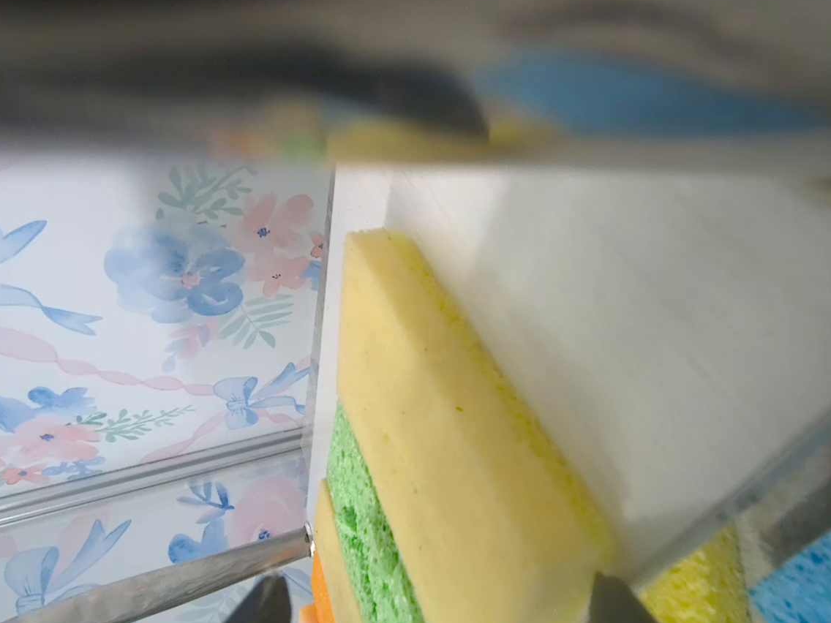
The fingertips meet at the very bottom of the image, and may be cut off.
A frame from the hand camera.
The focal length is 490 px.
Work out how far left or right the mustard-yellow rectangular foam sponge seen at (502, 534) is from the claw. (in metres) 0.011 m to the right
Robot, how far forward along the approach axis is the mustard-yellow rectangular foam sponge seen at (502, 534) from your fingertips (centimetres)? 1.3 cm
